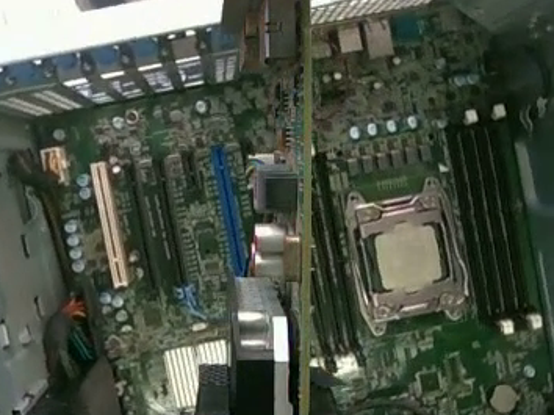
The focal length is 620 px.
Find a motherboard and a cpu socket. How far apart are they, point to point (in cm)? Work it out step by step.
Motherboard: at (429, 326), depth ≈ 43.7 cm
Cpu socket: at (409, 270), depth ≈ 42.9 cm
Offset across the image ≈ 4.5 cm
Depth offset = 43.7 - 42.9 = 0.8 cm
Straight-line distance = √(offset across the image² + depth offset²) = √(4.5² + 0.8²) = 4.6 cm
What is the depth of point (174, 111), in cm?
42.8
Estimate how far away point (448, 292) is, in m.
0.433
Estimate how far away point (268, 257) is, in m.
0.142
